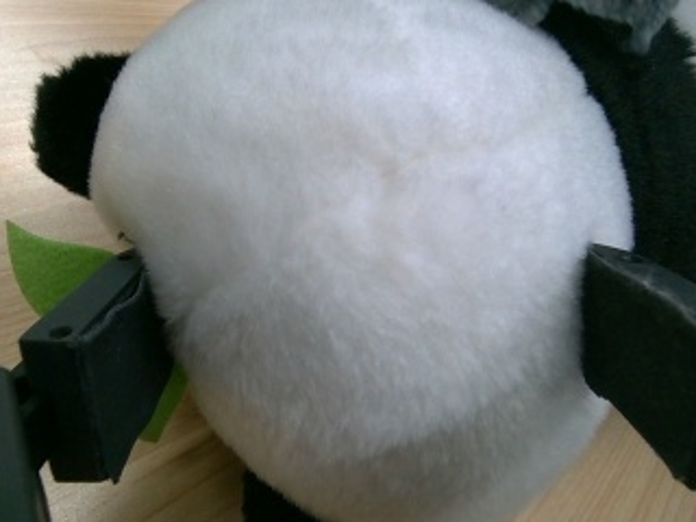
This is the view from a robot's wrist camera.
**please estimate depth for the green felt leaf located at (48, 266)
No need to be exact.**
10 centimeters, roughly.

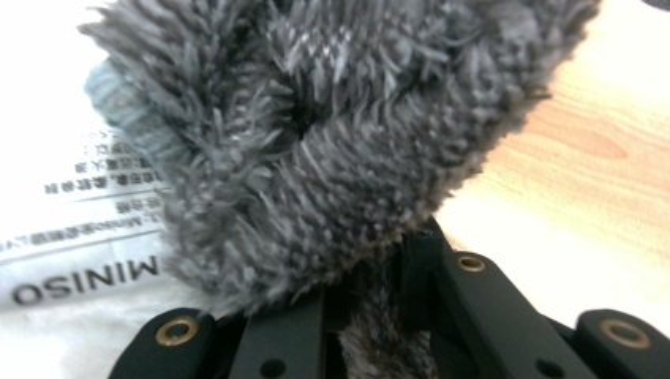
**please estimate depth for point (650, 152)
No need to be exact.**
15 centimeters, roughly.

